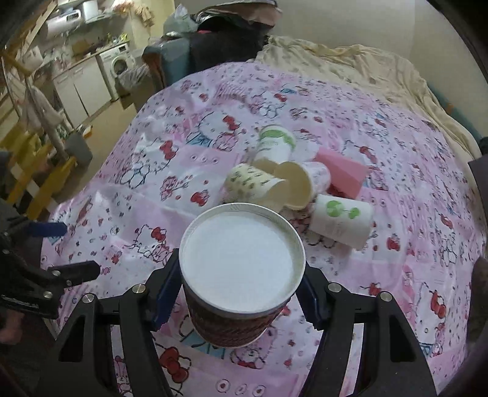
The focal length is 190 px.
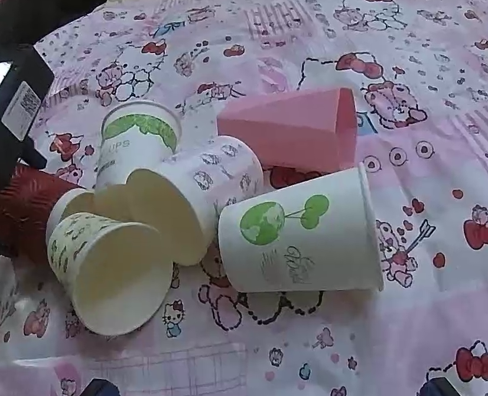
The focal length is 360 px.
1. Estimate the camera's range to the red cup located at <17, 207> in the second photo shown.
23.9 cm
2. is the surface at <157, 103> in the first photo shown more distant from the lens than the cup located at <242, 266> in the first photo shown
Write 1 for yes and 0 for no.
1
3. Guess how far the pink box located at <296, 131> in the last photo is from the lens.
24.0 cm
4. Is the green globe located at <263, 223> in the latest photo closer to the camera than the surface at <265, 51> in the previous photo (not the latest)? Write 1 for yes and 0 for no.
1
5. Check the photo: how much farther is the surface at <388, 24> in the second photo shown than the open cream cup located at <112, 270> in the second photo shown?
20.5 cm
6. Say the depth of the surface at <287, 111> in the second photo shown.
24.6 cm
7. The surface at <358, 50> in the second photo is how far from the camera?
36.6 cm
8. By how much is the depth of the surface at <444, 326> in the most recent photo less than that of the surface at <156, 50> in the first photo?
20.1 cm
